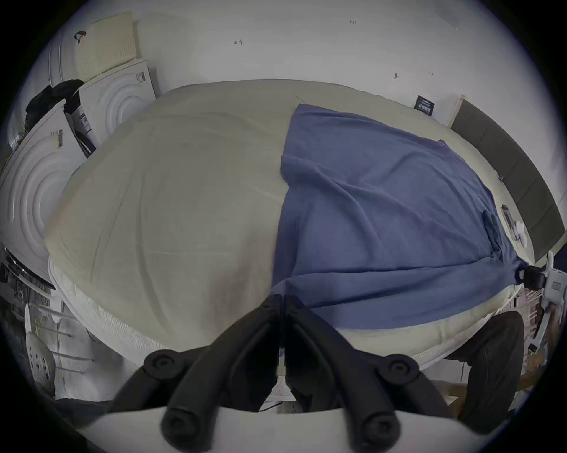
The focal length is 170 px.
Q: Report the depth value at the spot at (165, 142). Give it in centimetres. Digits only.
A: 26.9
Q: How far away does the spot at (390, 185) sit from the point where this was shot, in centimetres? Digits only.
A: 21.0
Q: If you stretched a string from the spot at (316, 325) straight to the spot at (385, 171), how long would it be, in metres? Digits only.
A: 0.252
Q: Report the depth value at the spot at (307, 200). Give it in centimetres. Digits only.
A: 18.7
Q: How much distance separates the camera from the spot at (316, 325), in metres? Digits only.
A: 0.073
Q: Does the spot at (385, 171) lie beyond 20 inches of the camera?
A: nope
